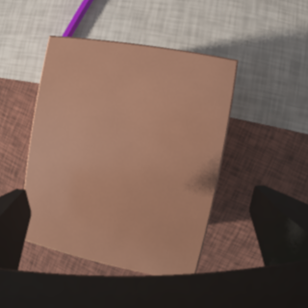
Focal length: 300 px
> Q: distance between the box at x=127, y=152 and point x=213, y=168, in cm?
around 3.5 centimeters
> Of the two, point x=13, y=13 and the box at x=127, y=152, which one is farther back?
point x=13, y=13
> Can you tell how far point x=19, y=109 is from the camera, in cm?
around 21.1 centimeters
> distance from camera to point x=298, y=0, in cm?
around 18.3 centimeters
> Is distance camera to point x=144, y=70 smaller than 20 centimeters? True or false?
true
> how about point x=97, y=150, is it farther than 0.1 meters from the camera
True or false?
true
